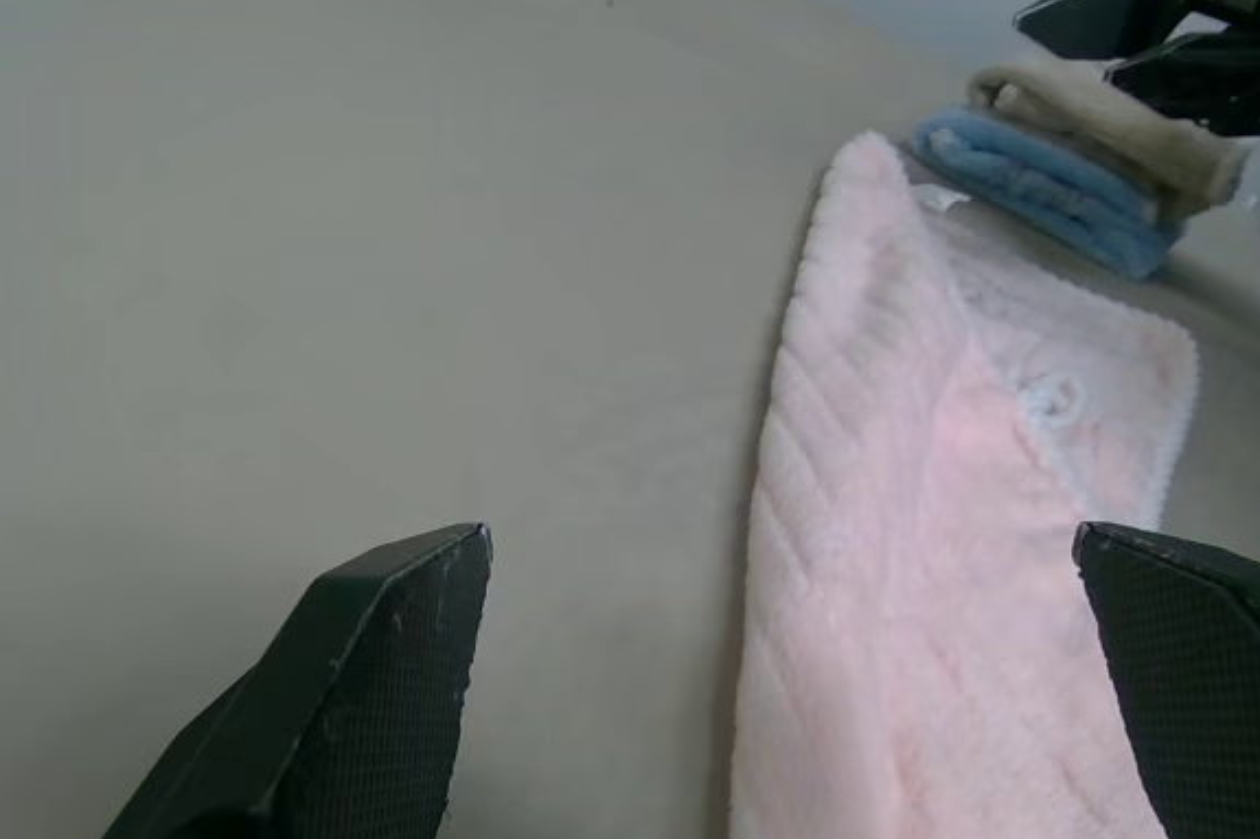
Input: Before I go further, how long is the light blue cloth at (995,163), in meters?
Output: Roughly 0.146 m.
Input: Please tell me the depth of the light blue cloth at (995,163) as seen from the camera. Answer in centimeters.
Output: Roughly 45.1 cm.
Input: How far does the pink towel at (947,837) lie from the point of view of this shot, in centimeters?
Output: Roughly 17.1 cm.
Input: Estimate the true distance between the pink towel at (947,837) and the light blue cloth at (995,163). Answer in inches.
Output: Roughly 15.1 in.
